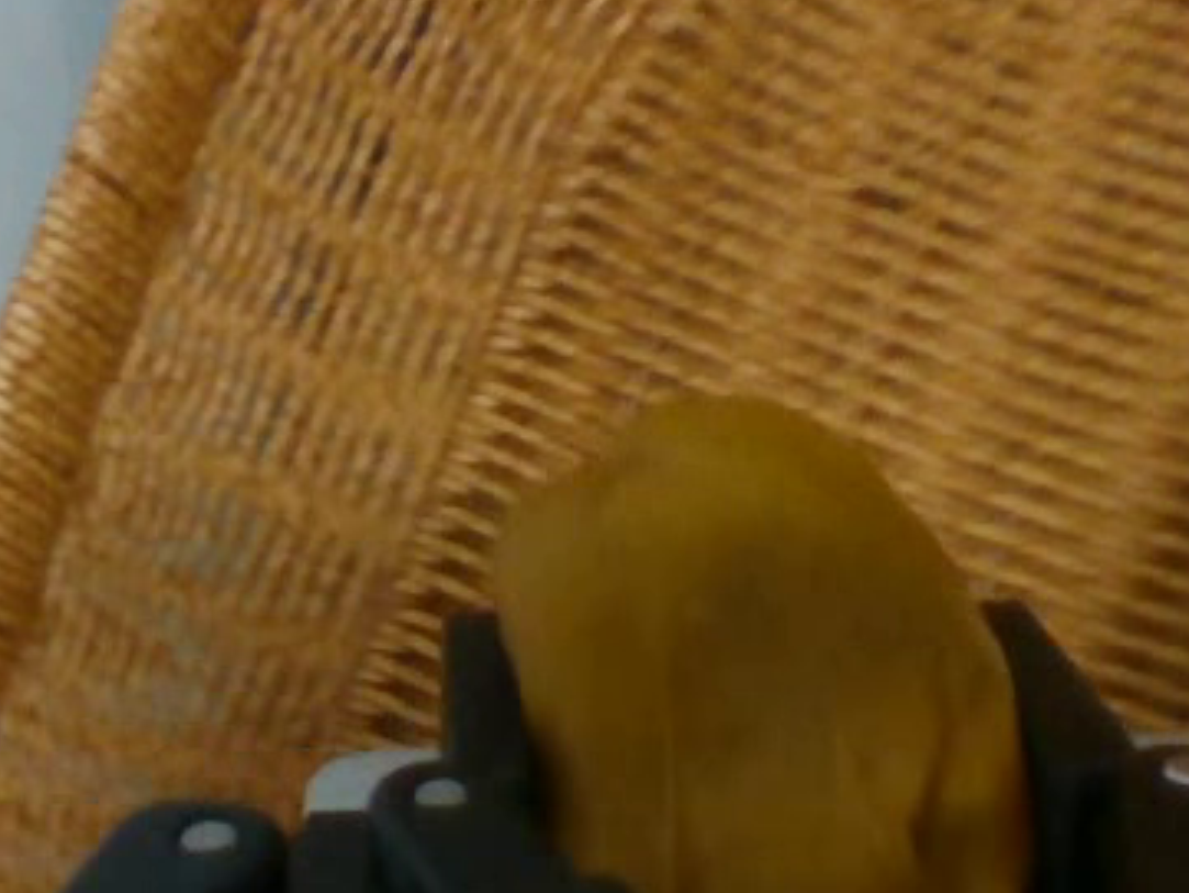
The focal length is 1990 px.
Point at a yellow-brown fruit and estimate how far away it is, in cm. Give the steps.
Location: (762, 670)
Edge pixels: (540, 752), (1009, 683)
Size in pixels = √((1009 − 540)² + (752 − 683)²) = 474 px
Physical size ≈ 3.9 cm
Distance from the camera = focal length × physical size / size in pixels = 1990 × 3.9 / 474 = 16.4 cm
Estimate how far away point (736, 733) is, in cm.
15.7
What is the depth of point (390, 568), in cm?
32.9
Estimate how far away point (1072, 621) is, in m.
0.292
